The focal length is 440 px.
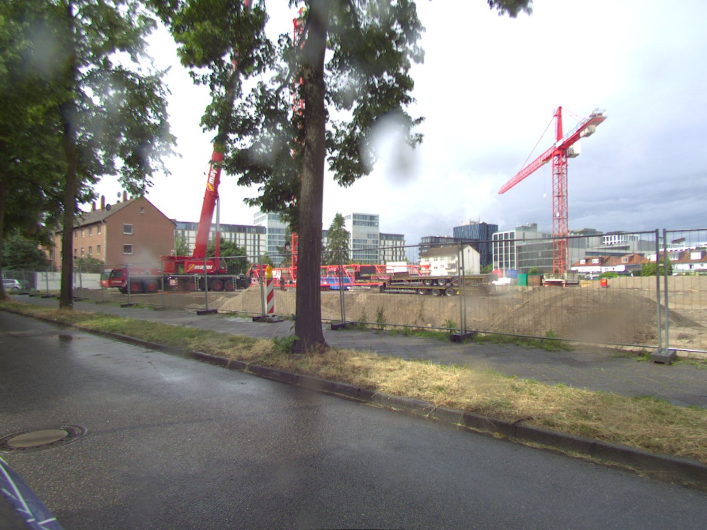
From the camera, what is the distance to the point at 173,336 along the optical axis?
10.2 metres

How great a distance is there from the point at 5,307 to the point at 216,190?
32.0 m

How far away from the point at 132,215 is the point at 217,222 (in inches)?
724

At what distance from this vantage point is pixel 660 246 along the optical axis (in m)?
6.63

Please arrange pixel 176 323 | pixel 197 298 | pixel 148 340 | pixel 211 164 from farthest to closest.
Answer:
pixel 197 298 > pixel 176 323 > pixel 148 340 > pixel 211 164

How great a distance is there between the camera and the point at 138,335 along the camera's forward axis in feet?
35.0

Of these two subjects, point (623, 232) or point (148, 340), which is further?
point (148, 340)

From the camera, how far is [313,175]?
7.25m

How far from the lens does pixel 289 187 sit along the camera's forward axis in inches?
402

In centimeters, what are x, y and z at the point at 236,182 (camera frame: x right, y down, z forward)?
(-230, -158, 870)

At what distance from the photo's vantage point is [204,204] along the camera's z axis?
51.6 metres

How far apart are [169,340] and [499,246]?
7.28 m

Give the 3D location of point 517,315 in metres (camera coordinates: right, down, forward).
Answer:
(11.62, 3.49, 31.11)

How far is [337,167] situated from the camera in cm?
910

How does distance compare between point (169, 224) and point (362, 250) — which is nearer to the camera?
point (362, 250)

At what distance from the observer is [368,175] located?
8606mm

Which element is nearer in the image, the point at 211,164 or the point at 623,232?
the point at 623,232

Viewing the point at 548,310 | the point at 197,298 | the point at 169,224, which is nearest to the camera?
the point at 548,310

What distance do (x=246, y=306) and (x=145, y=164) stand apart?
18.2m

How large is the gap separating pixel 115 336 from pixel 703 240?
12.2m

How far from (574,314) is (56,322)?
2723cm

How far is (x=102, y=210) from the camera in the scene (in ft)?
231

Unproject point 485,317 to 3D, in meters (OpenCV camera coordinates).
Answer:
(9.92, 3.86, 33.02)
